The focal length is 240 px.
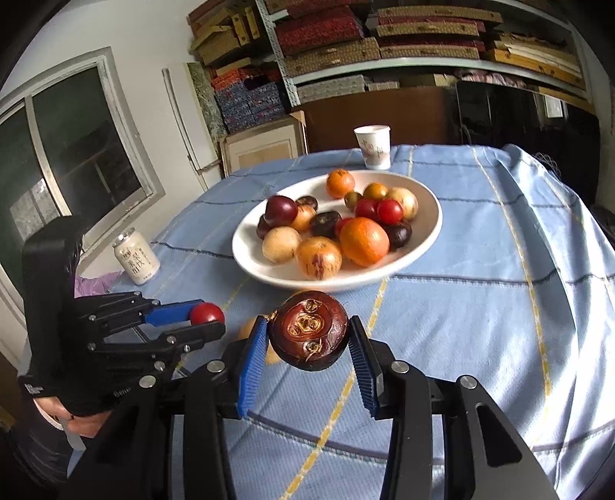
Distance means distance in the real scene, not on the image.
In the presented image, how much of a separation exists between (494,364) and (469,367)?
2.3 cm

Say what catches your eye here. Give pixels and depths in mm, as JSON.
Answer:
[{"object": "white bowl", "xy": [431, 235], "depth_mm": 198}, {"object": "paper cup", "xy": [373, 147], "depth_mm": 415}, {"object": "red tomato", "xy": [206, 314], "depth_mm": 180}, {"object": "dark brown mangosteen", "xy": [308, 331], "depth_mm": 111}, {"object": "white drink can", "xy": [137, 262], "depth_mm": 324}]

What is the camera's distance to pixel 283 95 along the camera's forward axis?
4.000ft

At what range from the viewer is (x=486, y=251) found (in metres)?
0.21

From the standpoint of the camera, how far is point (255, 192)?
1.689 feet

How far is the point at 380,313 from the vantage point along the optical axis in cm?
19.7

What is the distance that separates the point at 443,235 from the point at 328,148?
3.897ft

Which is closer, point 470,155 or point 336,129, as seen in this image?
point 470,155

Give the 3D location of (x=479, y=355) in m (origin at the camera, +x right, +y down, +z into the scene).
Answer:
(0.130, 0.071, 0.136)

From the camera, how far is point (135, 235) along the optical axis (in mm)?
323

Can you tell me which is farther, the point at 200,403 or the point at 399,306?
the point at 399,306

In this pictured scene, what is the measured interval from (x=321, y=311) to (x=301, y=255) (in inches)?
4.15

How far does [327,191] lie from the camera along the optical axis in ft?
1.18

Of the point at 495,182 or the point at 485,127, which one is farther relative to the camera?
the point at 485,127

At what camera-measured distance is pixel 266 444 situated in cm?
13.1

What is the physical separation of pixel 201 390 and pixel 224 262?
0.909 feet

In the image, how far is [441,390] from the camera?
0.07 meters

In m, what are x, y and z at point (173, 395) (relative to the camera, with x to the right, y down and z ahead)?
(-0.048, 0.047, 0.063)
